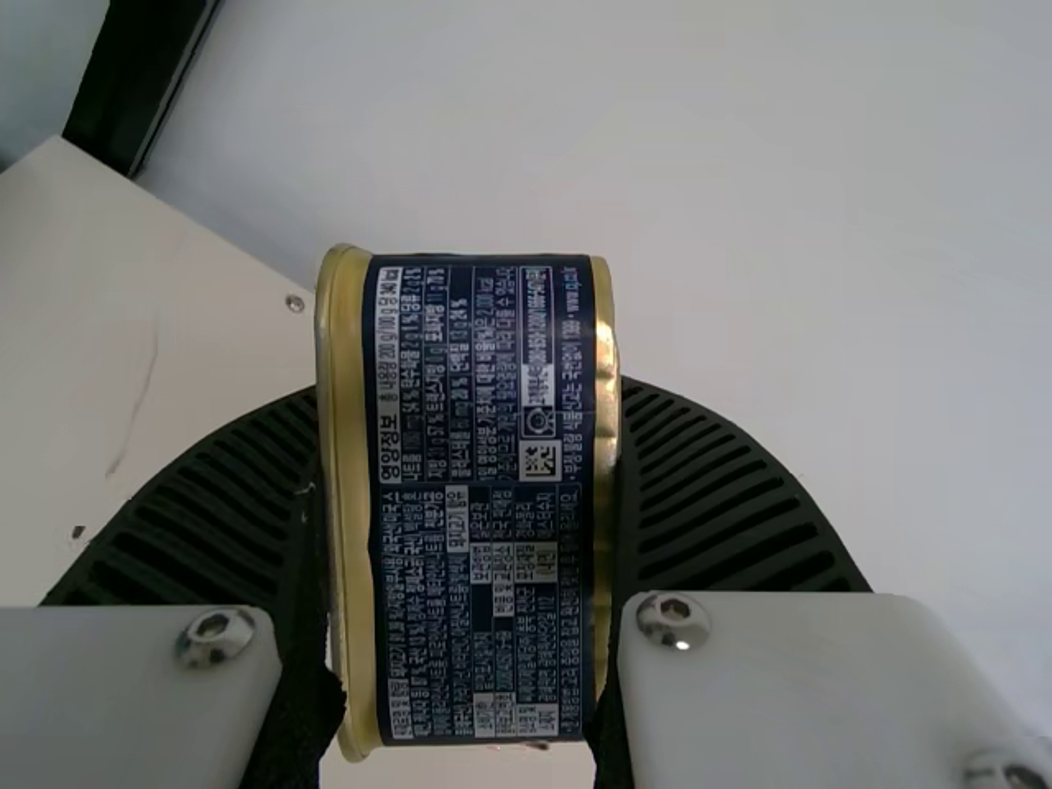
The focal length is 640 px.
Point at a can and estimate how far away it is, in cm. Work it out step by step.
Position in the image: (479, 512)
Endpoints: (462, 255), (487, 741)
Apparent span = sqrt((487 - 462)**2 + (741 - 255)**2) = 487 px
Physical span ~ 8.3 cm
Depth = focal length * physical span / apparent span = 640 * 8.3 / 487 = 10.9 cm
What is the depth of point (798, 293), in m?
0.479
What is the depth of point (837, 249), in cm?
45.4
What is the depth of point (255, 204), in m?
0.436
